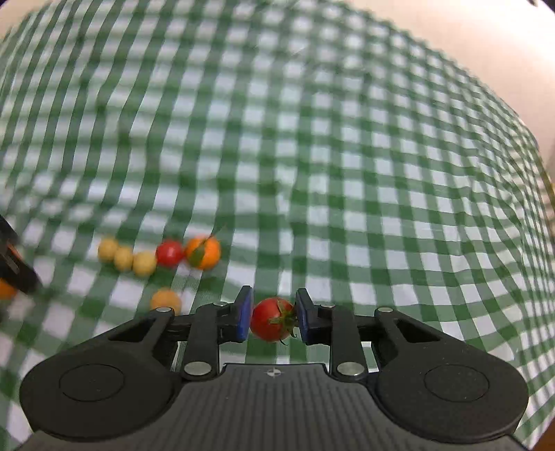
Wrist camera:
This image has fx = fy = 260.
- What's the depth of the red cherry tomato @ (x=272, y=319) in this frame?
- 0.130 m
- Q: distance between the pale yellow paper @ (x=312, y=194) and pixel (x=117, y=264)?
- This photo doesn't show any pale yellow paper.
